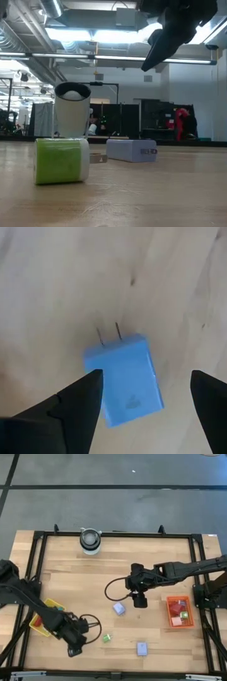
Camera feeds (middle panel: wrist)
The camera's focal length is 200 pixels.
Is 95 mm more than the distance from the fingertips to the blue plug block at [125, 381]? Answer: yes
